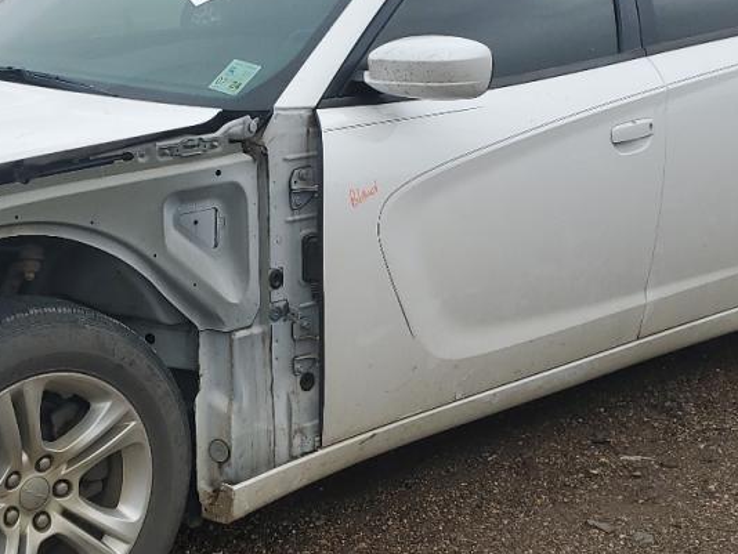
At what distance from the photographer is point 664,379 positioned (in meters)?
5.12

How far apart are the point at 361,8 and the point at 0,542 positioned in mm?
1563

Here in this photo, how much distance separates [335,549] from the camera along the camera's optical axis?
12.1ft

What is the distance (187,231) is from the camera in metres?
3.16

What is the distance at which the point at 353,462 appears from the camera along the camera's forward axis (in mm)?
3560

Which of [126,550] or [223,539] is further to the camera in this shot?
[223,539]

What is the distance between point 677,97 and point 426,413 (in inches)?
49.6

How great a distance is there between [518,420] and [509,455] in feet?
1.00

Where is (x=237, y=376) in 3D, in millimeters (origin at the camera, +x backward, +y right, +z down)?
(-3261, -303, 228)

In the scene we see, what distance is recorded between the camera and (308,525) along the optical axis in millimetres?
3827

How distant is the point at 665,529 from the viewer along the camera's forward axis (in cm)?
389

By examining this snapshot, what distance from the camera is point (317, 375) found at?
3372mm

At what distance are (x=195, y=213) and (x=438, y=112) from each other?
2.38 ft

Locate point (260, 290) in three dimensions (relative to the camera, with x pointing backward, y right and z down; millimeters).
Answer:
(-3254, -249, 32)

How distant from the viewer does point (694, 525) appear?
3.92m

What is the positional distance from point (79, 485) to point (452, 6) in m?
1.61

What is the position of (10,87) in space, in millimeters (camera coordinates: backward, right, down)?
(-3521, -902, -477)

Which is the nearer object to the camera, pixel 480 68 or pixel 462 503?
pixel 480 68

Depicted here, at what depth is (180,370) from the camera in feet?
11.1

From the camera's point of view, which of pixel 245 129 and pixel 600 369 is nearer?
pixel 245 129

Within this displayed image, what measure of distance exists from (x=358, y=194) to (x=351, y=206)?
4cm
